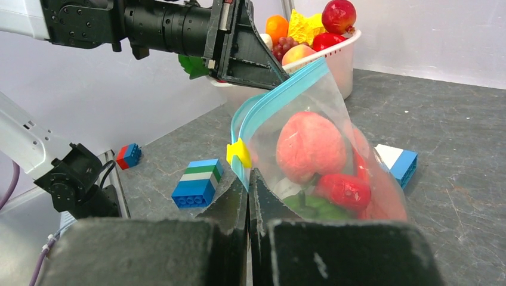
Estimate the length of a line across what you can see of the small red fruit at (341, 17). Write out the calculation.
True span: about 7.3 cm
Endpoints: (321, 17), (356, 17)
Span in the image = 356 - 321 = 35 px
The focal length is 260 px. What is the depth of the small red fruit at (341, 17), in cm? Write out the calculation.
Depth = focal length * true span / span in the image = 260 * 7.3 / 35 = 54.2 cm
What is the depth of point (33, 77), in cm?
61.0
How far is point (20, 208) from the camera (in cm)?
62.4
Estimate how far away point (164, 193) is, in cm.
52.0
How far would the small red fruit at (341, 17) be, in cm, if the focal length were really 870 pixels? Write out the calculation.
Depth = focal length * true span / span in the image = 870 * 7.3 / 35 = 181.5 cm
